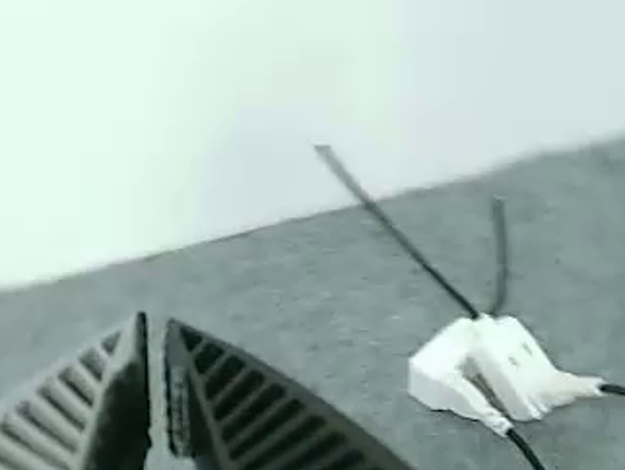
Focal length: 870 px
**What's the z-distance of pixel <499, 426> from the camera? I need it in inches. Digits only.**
17.7

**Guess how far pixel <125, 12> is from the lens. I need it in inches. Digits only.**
19.7

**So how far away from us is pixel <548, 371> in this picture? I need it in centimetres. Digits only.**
46.7

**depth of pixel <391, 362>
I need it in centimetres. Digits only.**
47.7

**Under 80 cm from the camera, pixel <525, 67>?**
Yep

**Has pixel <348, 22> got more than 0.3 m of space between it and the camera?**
Yep

